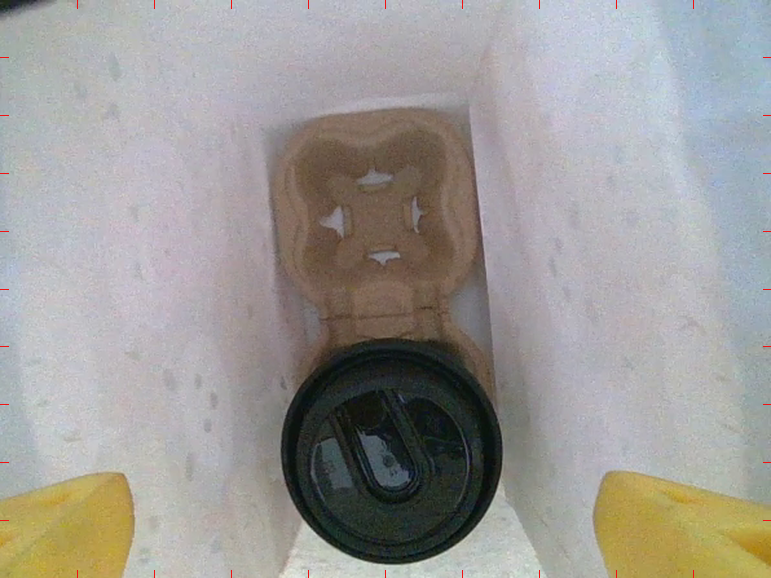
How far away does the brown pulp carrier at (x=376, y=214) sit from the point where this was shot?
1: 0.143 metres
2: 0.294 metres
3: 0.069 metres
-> 2: 0.294 metres
